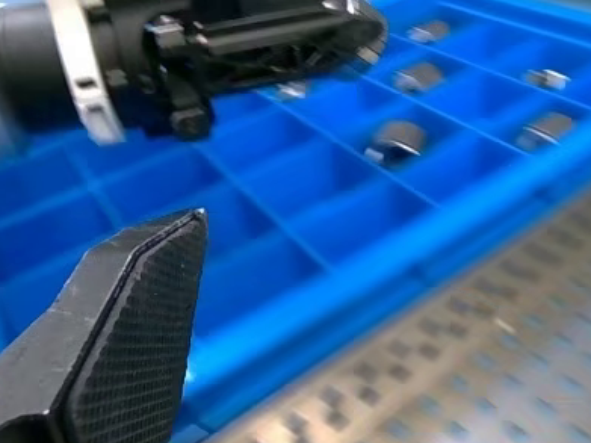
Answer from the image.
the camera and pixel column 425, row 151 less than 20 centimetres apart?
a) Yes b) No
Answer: b
